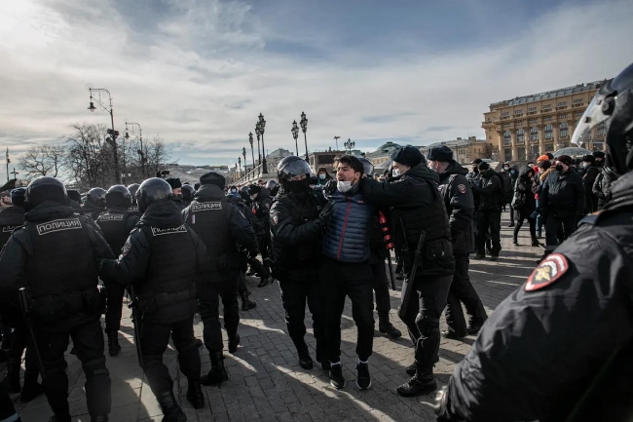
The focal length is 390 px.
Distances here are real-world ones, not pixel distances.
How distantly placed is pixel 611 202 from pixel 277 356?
4.27 metres

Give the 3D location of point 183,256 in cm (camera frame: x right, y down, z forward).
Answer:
(-120, 41, 349)

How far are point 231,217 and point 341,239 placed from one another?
65.2 inches

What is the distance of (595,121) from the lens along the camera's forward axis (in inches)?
53.2

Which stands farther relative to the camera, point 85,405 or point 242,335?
point 242,335

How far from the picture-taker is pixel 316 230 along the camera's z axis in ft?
11.8

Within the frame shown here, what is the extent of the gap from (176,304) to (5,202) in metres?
3.97

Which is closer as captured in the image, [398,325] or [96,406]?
[96,406]

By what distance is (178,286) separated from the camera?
3451 millimetres

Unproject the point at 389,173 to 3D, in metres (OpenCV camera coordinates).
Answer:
(1.03, -0.52, 5.46)

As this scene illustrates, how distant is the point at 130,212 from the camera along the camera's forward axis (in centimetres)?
617

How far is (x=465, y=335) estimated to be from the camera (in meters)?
4.79

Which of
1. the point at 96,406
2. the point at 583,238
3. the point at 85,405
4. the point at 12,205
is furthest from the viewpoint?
the point at 12,205

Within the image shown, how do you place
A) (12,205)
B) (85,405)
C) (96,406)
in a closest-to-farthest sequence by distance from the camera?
(96,406)
(85,405)
(12,205)

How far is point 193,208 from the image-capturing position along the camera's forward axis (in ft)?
15.4

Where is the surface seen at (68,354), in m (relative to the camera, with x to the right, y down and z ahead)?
(-3.59, 2.07, 5.59)

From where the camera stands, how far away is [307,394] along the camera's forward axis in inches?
149

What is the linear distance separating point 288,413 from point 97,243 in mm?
2373

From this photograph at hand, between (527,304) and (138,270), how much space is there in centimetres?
304

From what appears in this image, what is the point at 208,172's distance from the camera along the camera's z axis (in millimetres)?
5152

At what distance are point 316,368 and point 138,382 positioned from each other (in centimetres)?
203

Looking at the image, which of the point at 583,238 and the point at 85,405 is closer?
the point at 583,238

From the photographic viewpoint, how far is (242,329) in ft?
19.0
